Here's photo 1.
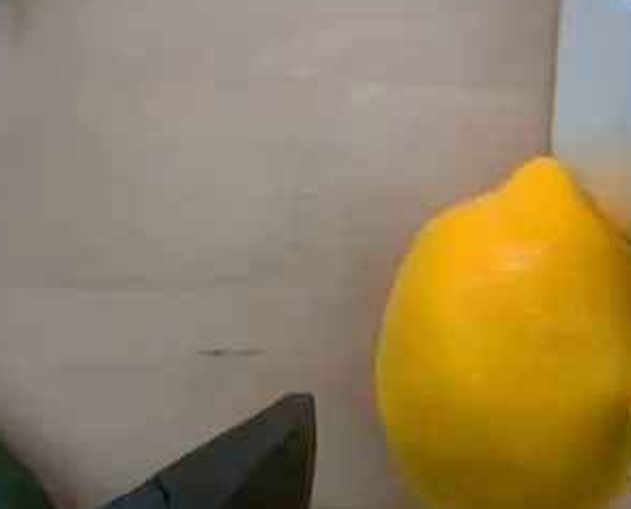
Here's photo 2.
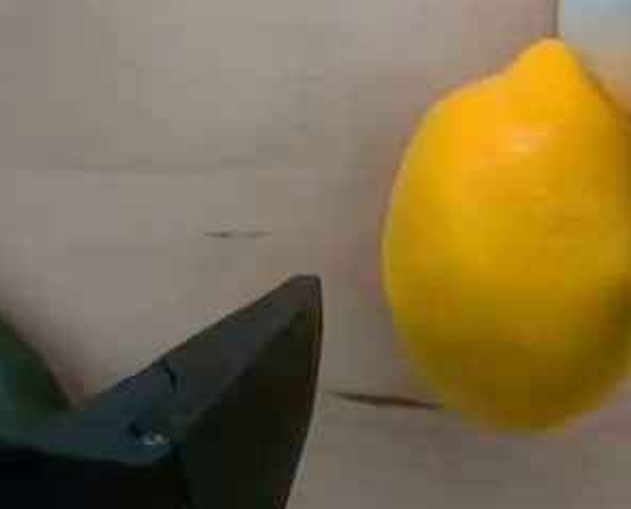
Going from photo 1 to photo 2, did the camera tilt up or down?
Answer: down
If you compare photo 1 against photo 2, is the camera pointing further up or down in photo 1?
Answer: up
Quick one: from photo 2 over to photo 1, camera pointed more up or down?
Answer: up
